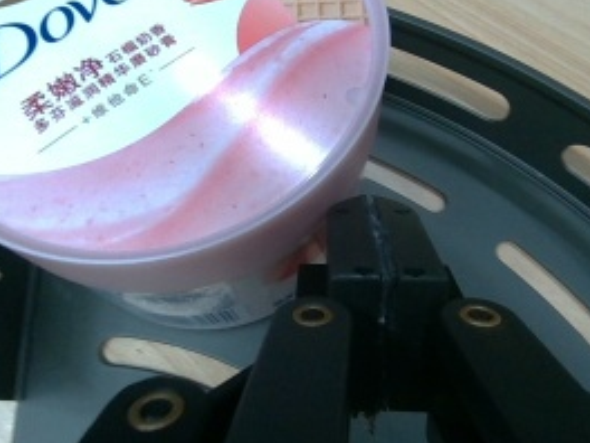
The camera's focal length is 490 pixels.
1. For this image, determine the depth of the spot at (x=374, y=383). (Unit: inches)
3.2 inches.
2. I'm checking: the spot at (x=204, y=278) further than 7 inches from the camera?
No.
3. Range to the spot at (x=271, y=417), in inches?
I'd estimate 2.1 inches.
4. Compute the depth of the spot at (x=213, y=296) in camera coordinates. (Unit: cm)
Depth: 10.8 centimetres.
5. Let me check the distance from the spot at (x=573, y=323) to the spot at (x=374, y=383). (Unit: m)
About 0.091 metres.
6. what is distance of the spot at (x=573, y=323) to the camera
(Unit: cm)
The spot at (x=573, y=323) sits about 14.0 centimetres away.
